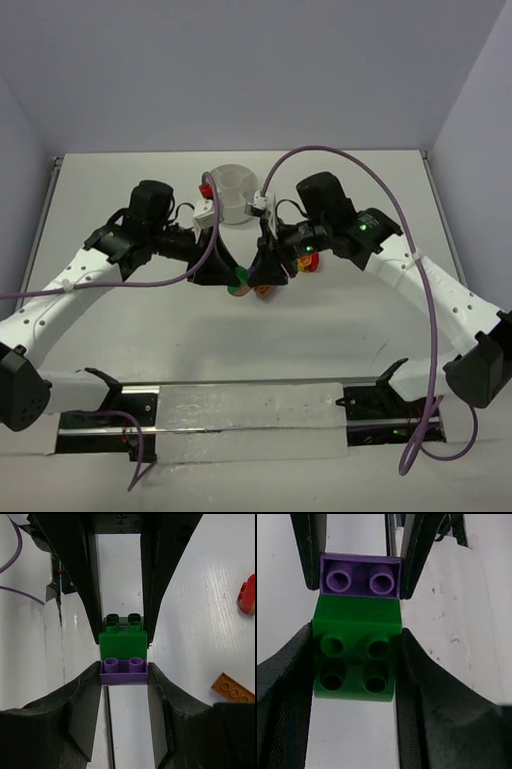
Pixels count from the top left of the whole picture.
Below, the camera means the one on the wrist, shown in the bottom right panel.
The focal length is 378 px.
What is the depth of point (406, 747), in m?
0.10
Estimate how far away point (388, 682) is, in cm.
14.1
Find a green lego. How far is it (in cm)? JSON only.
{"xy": [354, 662], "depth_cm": 13.9}
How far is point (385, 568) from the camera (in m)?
0.14
